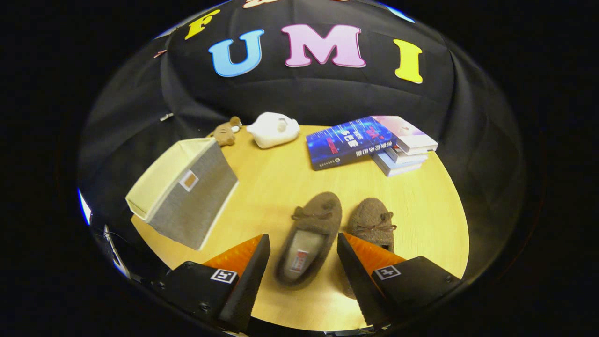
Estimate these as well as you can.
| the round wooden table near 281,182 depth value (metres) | 0.43 |
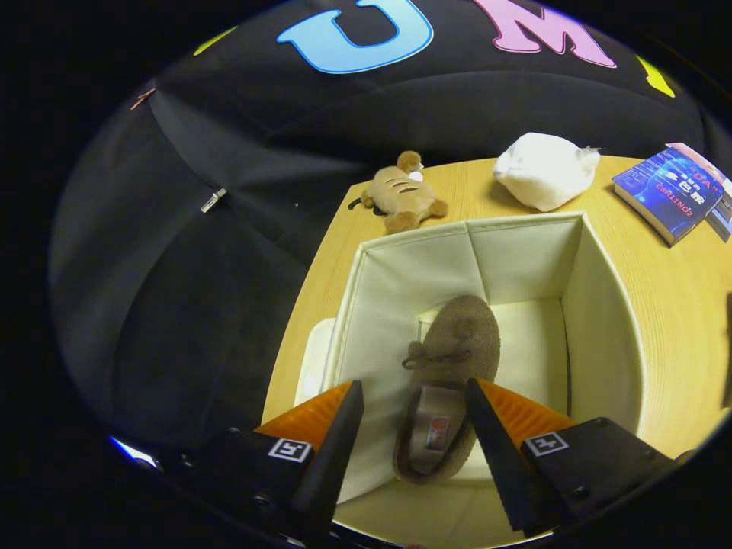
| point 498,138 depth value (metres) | 0.46 |
